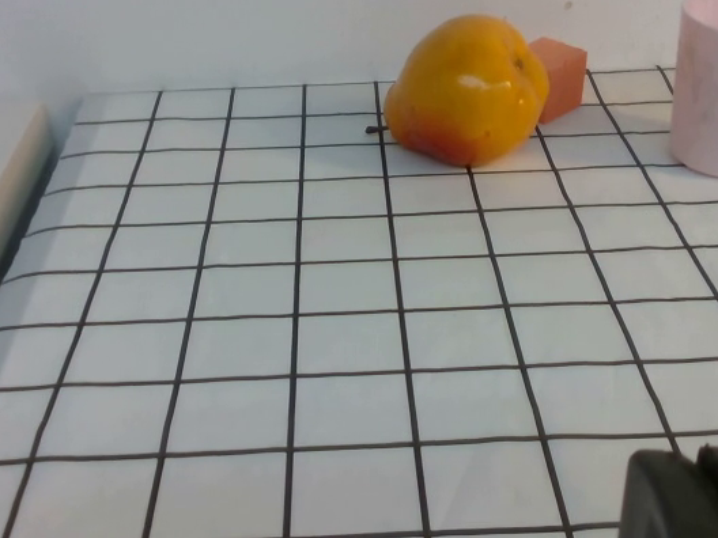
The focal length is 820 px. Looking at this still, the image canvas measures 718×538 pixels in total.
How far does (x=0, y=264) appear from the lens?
45.4cm

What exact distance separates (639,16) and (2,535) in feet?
1.635

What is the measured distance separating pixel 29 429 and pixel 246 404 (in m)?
0.087

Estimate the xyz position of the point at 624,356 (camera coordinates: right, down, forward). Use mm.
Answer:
(115, 38, 357)

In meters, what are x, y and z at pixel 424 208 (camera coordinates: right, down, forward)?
(0.036, -0.033, 0.456)

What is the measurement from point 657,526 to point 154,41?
0.530 meters

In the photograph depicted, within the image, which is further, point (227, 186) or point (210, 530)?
point (227, 186)

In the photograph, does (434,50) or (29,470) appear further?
(434,50)

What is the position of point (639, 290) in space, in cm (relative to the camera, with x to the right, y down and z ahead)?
(13.4, 1.0, 39.3)

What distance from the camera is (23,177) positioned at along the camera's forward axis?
0.508 metres

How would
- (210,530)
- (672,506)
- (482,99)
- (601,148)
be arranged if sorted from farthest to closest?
(601,148) → (482,99) → (210,530) → (672,506)

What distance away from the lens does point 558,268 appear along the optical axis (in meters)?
0.409

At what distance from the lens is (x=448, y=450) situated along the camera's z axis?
0.319 metres

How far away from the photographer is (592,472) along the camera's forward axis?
308mm

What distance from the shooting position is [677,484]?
0.324 ft

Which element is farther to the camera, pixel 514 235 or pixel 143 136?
pixel 143 136

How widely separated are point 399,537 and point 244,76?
380 mm

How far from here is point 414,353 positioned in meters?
0.363

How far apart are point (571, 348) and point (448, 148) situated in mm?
159

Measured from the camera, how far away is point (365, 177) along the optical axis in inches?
19.06

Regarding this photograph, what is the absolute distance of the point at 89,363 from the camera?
1.202 ft

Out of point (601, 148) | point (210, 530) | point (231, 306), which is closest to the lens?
point (210, 530)

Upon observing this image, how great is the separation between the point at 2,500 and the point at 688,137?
394mm
